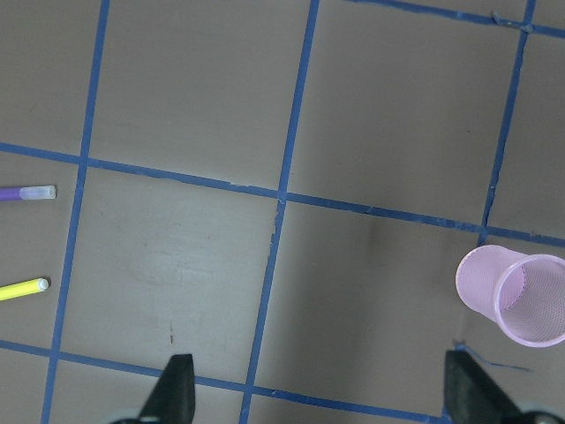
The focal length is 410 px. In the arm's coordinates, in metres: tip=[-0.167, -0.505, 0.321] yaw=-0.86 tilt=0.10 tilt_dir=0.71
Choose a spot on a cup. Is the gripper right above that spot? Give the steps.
Cup: pixel (516, 296)
Going straight down, the gripper lands at: (298, 258)
Offset right in the image: about 0.254 m
Offset up in the image: about -0.050 m
Image right, in the arm's axes = (cos(yaw), sin(yaw)) = (cos(-0.86), sin(-0.86)) = (0.652, -0.758)
Image up, in the arm's axes = (-sin(yaw), cos(yaw)) = (0.758, 0.652)
Move = offset right * image right + offset up * image up = 0.254 * (0.652, -0.758) + (-0.050) * (0.758, 0.652) = (0.128, -0.225) m
Goal = tip + move = (-0.167, -0.505) + (0.128, -0.225) = (-0.039, -0.730) m
Length of the move = sqrt(0.128^2 + (-0.225)^2) = 0.259 m
Lined up (within 0.02 m)? 0.259 >= 0.02, so no
